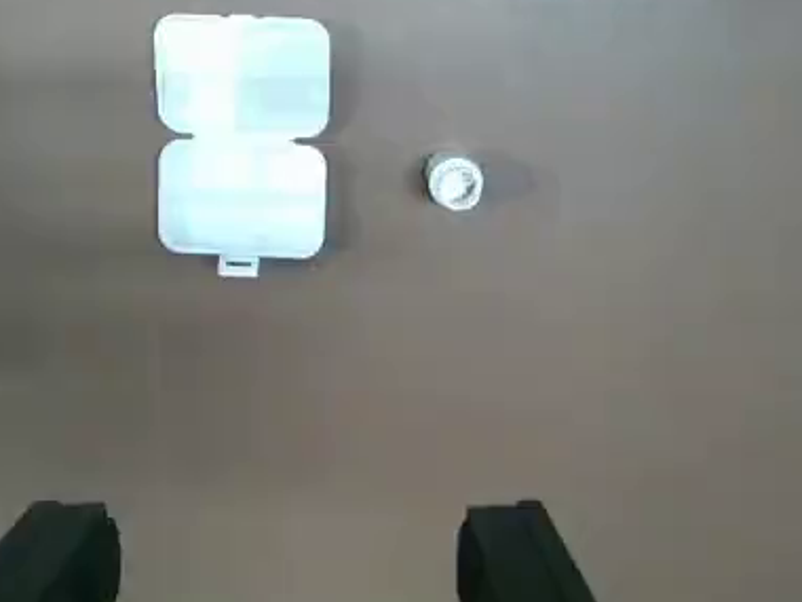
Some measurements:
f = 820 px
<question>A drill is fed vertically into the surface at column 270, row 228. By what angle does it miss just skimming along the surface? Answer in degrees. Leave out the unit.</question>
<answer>77</answer>
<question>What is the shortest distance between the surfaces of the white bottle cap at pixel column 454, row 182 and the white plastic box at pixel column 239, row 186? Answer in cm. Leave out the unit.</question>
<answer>6</answer>
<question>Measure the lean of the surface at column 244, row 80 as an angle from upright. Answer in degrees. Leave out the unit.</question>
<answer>82</answer>
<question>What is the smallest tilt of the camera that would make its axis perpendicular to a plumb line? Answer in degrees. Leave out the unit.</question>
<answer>70</answer>
